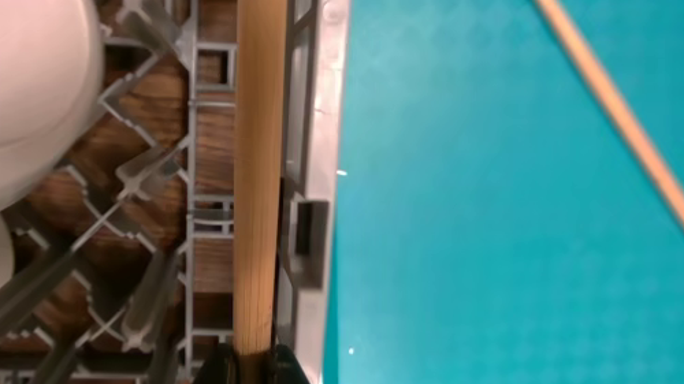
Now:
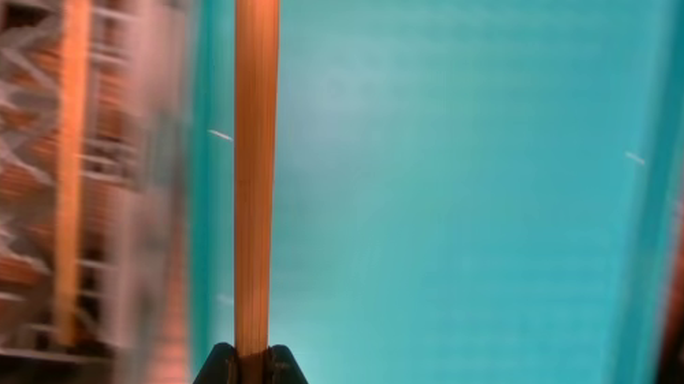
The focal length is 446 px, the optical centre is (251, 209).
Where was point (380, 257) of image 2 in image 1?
[529, 290]
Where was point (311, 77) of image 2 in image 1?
[447, 93]
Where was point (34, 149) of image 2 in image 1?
[130, 209]
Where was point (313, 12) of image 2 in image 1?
[449, 16]
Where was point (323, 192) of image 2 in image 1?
[463, 224]
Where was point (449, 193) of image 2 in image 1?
[607, 211]
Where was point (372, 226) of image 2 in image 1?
[520, 256]
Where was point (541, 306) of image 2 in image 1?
out of view
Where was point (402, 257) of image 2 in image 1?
[553, 287]
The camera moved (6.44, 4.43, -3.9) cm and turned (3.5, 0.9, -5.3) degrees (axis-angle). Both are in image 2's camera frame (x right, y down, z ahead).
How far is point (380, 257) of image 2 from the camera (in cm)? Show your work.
In image 1: (529, 290)
Lens distortion: small
Without the rotation = (529, 290) rotated by (-3.5, -0.9, 5.3) degrees = (513, 343)
Disparity in x = 513 - 380 = 133 px
Pixels from centre = 513 - 251 = 262 px
Depth = (focal length × move right - pixels from centre × move ahead) / disparity = (446 × 6.44 - 262 × (-3.9)) / 133 = (2872.24 - (-1021.8)) / 133 = 3894.04 / 133 = 29.3 cm
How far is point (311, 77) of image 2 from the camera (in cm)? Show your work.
In image 1: (447, 93)
Lens distortion: small
Without the rotation = (447, 93) rotated by (-3.5, -0.9, 5.3) degrees = (445, 140)
Disparity in x = 445 - 311 = 134 px
Pixels from centre = 445 - 251 = 194 px
Depth = (focal length × move right - pixels from centre × move ahead) / disparity = (446 × 6.44 - 194 × (-3.9)) / 134 = (2872.24 - (-756.6)) / 134 = 3628.84 / 134 = 27.1 cm
